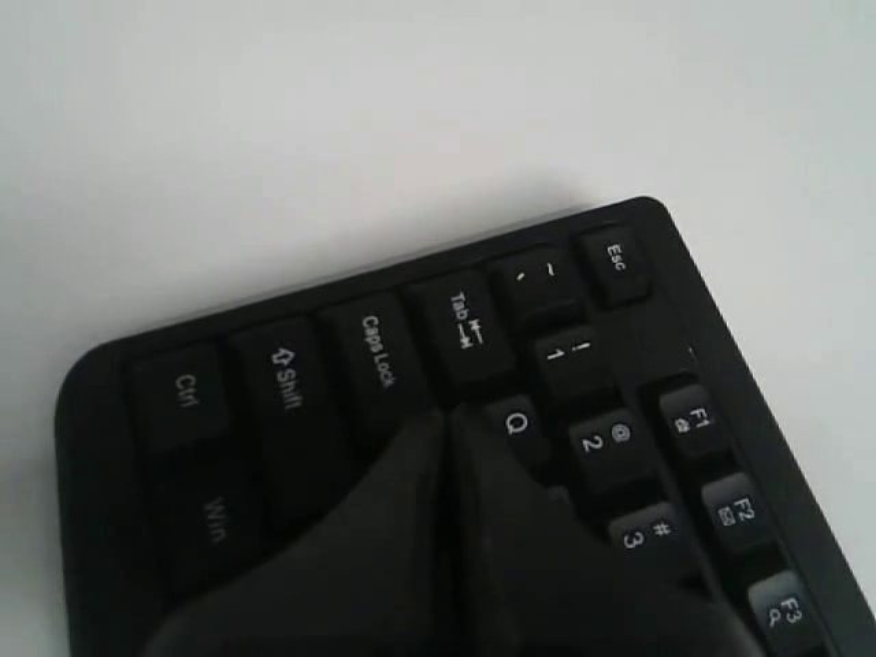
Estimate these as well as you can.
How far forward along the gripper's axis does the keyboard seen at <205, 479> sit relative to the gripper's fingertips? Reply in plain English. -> That'd be 0.2 inches.
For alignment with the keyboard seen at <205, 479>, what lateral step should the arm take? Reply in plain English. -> Just about 1.7 inches to the left.
